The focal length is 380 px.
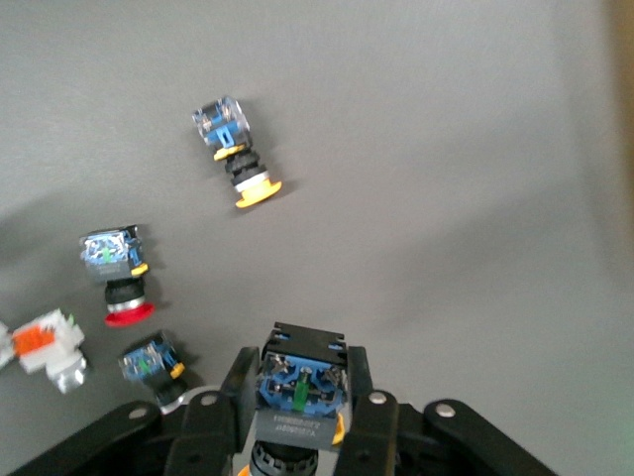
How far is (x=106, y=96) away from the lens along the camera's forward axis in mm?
292

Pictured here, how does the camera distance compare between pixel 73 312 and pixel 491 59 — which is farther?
pixel 73 312

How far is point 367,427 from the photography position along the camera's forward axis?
0.326 ft

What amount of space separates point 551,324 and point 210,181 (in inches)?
13.62

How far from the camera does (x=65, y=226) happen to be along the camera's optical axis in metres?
0.32

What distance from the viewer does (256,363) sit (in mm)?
152

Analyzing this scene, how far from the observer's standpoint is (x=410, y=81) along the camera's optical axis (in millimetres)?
303

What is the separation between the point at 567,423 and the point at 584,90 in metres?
0.34

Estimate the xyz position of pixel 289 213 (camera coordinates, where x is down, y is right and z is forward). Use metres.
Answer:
(-0.022, -0.025, 0.325)

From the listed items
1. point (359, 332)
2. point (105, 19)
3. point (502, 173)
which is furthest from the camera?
point (359, 332)

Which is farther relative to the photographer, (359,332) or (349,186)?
(359,332)

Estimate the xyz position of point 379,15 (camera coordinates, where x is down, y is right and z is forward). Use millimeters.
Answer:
(-170, 46, 289)

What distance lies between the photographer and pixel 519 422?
0.40 m

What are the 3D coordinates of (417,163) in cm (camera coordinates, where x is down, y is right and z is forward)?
(-6.4, 8.2, 32.1)

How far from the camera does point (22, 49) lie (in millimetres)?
279

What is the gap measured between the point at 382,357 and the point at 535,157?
22.6 cm

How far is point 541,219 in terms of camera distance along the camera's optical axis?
0.34m

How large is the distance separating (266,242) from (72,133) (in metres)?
0.17

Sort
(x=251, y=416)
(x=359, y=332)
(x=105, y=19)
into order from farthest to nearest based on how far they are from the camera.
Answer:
(x=359, y=332)
(x=105, y=19)
(x=251, y=416)

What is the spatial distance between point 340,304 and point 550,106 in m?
0.24

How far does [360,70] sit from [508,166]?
15.0cm

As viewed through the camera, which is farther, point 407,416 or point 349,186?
point 349,186

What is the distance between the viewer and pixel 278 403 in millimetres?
146
